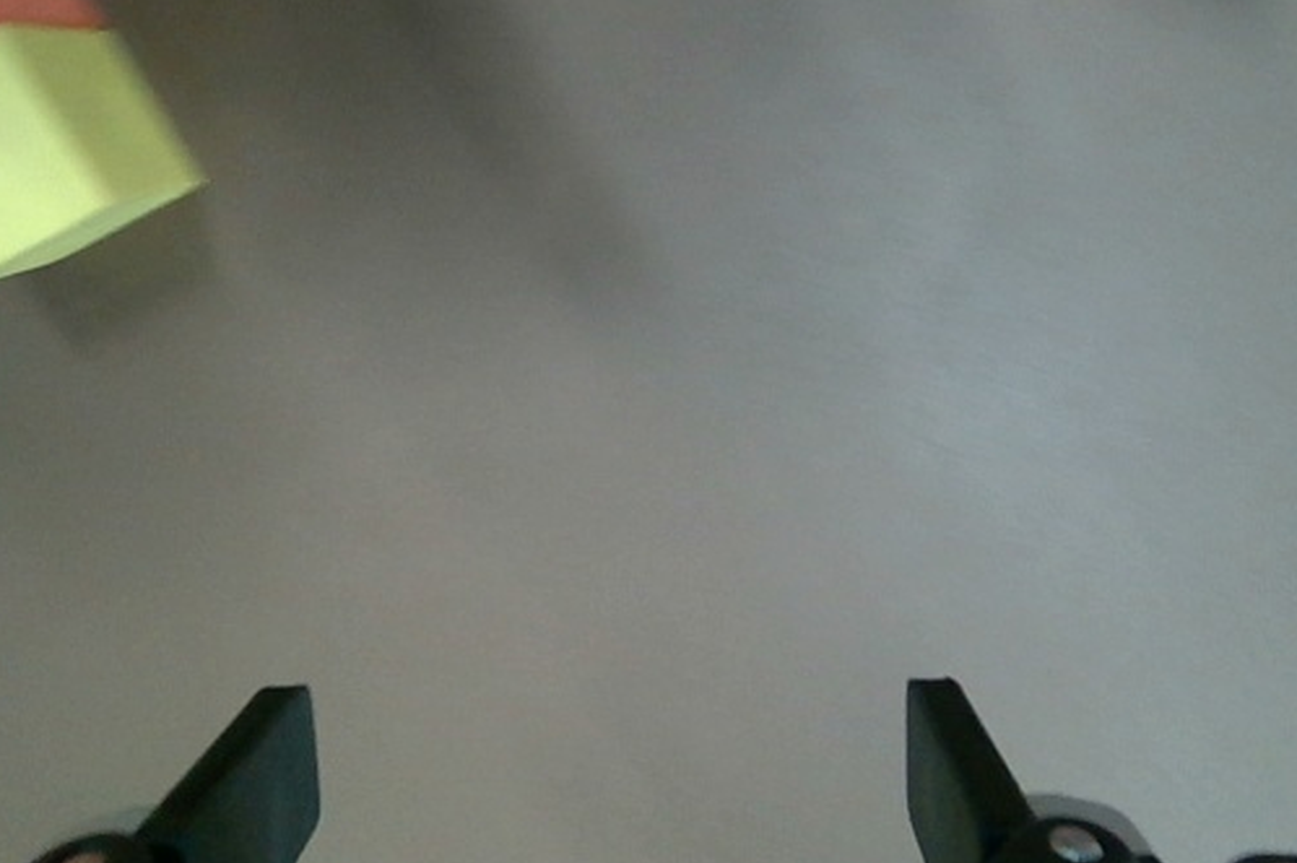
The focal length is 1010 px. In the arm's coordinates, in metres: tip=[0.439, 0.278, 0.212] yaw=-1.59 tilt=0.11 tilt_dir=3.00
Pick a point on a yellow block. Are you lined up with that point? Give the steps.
Yellow block: at (24, 141)
Going straight down, the gripper lands at: (652, 355)
Gap right in the picture: about -0.186 m
Gap up in the picture: about 0.083 m
Picture right, in the arm's axes = (cos(yaw), sin(yaw)) = (cos(-1.59), sin(-1.59)) = (-0.019, -1.000)
Picture up, in the arm's axes = (-sin(yaw), cos(yaw)) = (1.000, -0.019)
Move = gap right * picture right + gap up * picture up = -0.186 * (-0.019, -1.000) + 0.083 * (1.000, -0.019) = (0.087, 0.184) m
Goal = tip + move = (0.439, 0.278) + (0.087, 0.184) = (0.526, 0.462) m
Distance to move = sqrt(0.087^2 + 0.184^2) = 0.204 m
Lined up (within 0.02 m)? 0.204 >= 0.02, so no
